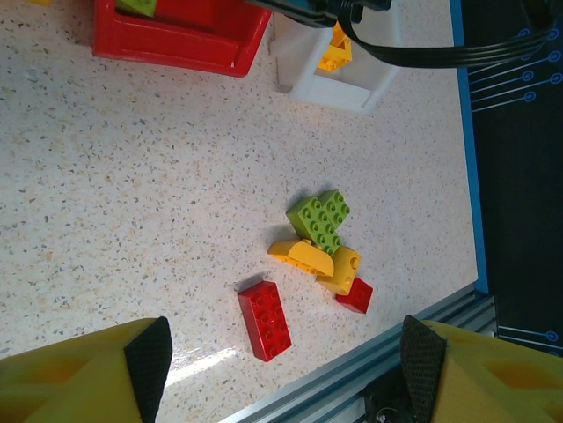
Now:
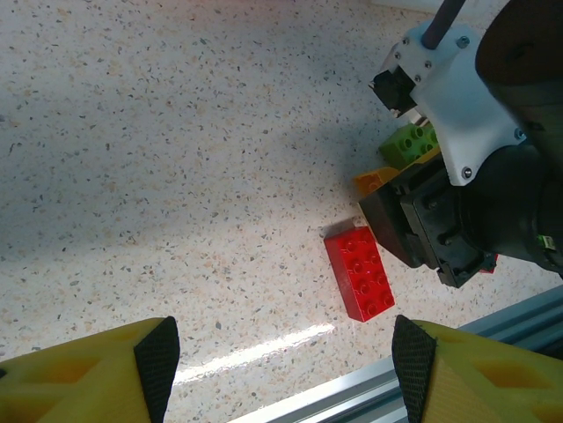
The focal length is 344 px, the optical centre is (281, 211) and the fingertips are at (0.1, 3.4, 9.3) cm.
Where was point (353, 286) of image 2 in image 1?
[259, 332]
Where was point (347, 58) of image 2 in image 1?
[265, 138]
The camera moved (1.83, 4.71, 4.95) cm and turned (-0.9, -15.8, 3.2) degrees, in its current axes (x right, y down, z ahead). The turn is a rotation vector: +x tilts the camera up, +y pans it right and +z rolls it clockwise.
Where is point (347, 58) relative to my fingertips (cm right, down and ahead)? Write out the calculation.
Same point in image 1: (265, 138)
Lens distortion: small
Corrected for the turn = (265, 138) rotated by (0.9, 15.8, -3.2) degrees = (357, 129)
Shift in y = 129 - 58 = 71 px
Pixels from centre = 129 - 211 = -82 px
Depth = (focal length * move down - pixels from centre * move ahead) / shift = (344 * 4.71 - (-82) * 4.95) / 71 = (1620.24 - (-405.9)) / 71 = 2026.14 / 71 = 28.5 cm
Right of the camera = (x - centre x) * depth / focal length = (347 - 281) * 28.5 / 344 = 5.5 cm
Down from the camera = (y - centre y) * depth / focal length = (58 - 211) * 28.5 / 344 = -12.7 cm
Offset = (right, down, depth) - fingertips = (5.5, -12.7, 28.5) - (0.1, 3.4, 9.3) = (5.4, -16.1, 19.2) cm
Would closing now pinch that exact spot? no
